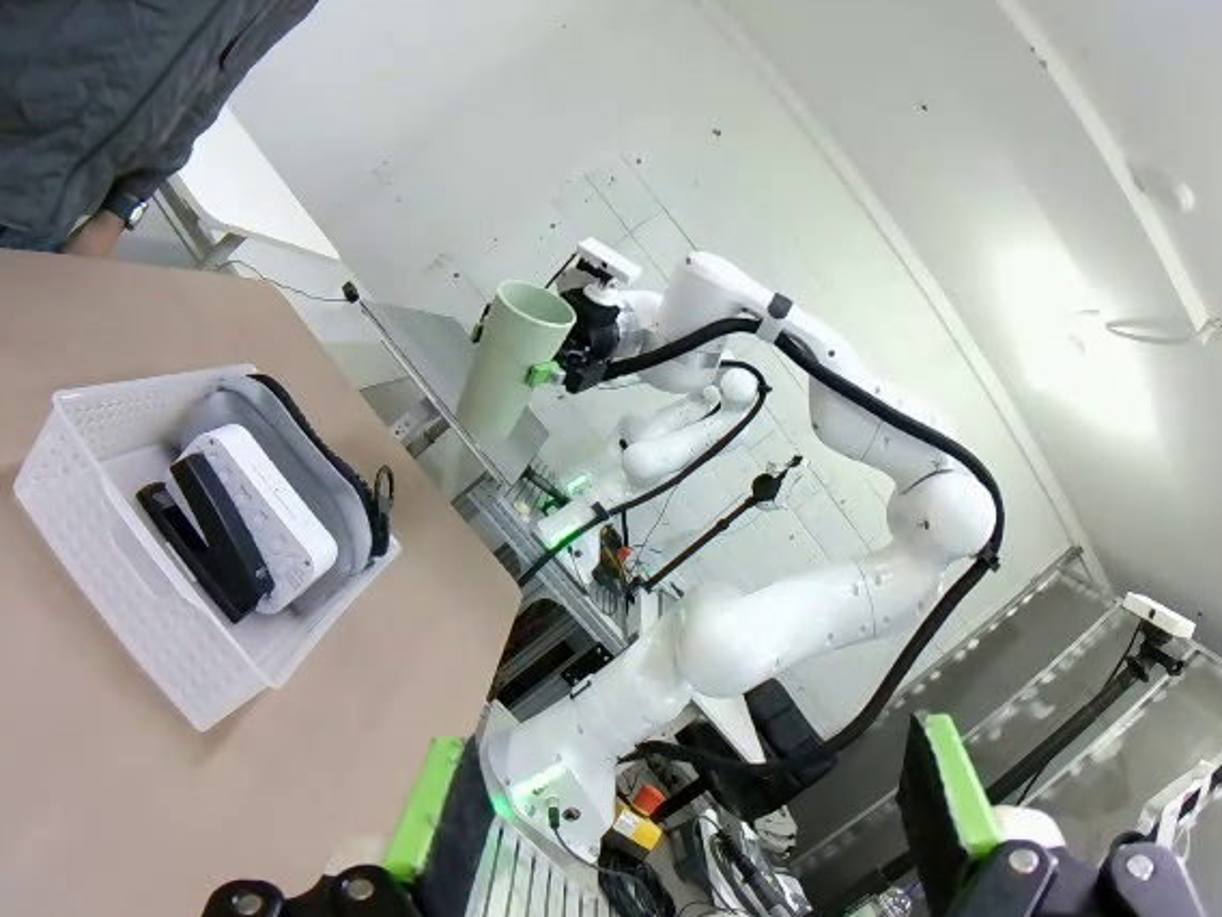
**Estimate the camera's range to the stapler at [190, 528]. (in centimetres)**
47.6 centimetres

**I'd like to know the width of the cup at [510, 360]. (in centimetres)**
8.5 centimetres

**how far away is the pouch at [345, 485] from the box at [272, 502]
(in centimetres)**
6.9 centimetres

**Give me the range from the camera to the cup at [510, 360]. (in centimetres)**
74.4 centimetres

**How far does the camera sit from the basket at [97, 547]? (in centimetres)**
36.0 centimetres

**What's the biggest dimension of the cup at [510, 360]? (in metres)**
0.178 metres

